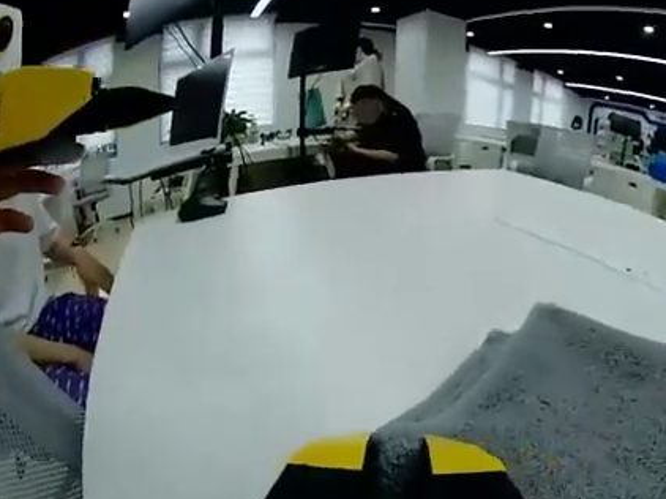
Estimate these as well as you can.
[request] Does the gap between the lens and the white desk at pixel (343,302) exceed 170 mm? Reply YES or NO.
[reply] YES
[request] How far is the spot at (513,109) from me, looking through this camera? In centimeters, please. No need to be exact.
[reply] Its depth is about 505 cm.
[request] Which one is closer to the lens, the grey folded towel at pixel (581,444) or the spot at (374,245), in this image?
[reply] the grey folded towel at pixel (581,444)
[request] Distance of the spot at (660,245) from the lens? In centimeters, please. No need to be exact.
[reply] Maybe 41 cm.
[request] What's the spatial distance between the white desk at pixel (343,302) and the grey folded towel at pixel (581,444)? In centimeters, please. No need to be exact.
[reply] Best guess: 22 cm.
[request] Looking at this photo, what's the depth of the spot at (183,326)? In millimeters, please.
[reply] 267 mm or so.
